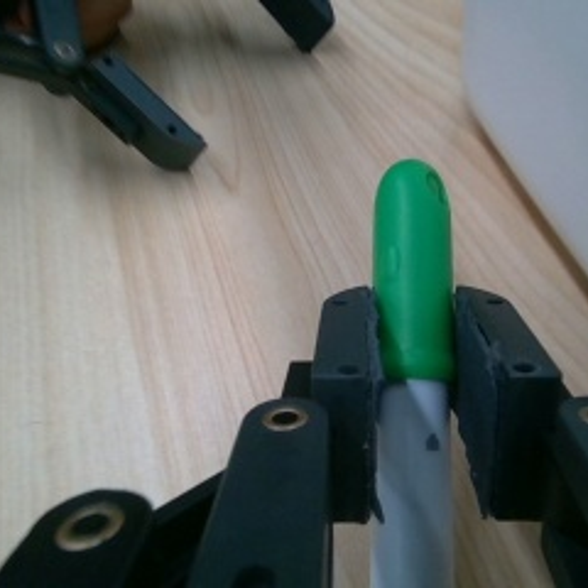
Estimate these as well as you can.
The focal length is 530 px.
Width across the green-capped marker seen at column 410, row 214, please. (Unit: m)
0.016

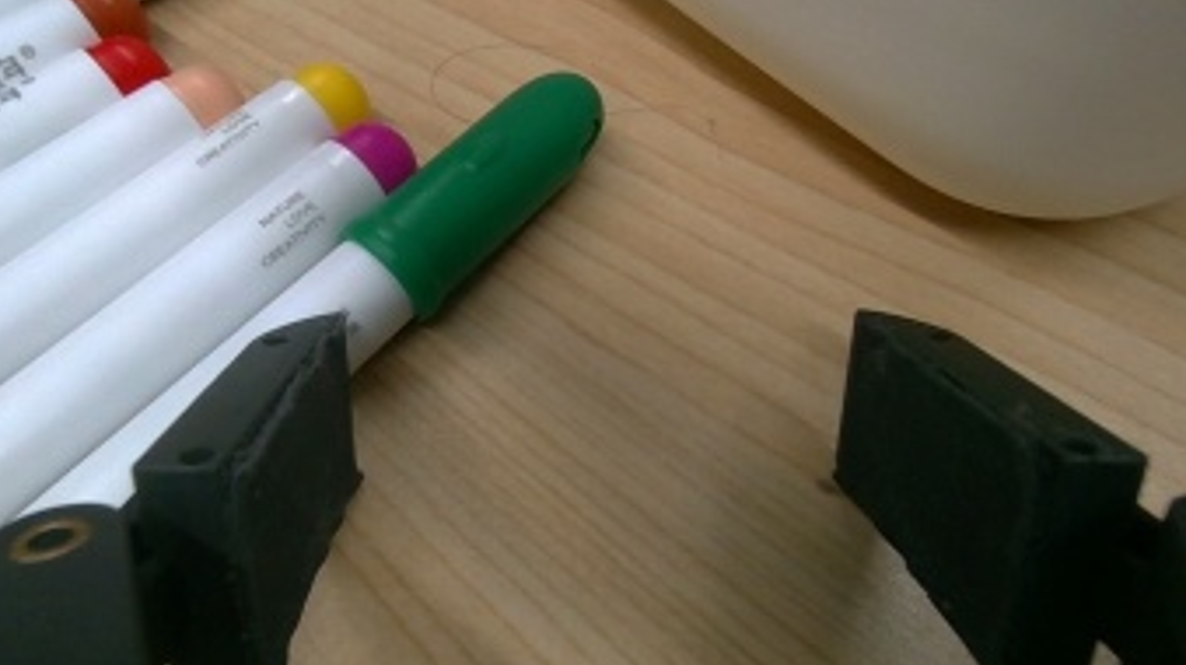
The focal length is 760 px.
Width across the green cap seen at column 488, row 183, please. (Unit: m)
0.016

